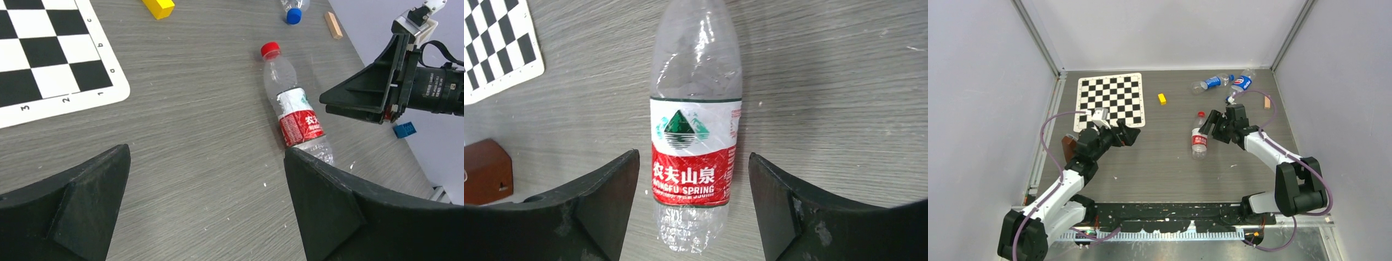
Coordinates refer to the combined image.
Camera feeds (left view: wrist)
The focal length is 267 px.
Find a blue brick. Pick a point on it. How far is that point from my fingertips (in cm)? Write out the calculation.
Where the fingertips would meet: at (205, 152), depth: about 14.9 cm
Blue brick: at (405, 129), depth: about 64.5 cm
Forward = object depth - fingertip depth = 64.5 - 14.9 = 49.6 cm
Right of the fingertips: about 47.9 cm
Down from the fingertips: about 0.7 cm
Total distance = sqrt(forward^2 + right^2 + down^2) = sqrt(49.6^2 + 47.9^2 + 0.7^2) = 69.0 cm
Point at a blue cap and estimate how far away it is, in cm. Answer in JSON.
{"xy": [294, 16], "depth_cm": 56.4}
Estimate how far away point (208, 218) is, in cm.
31.2
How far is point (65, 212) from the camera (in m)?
0.084
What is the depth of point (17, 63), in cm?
26.8
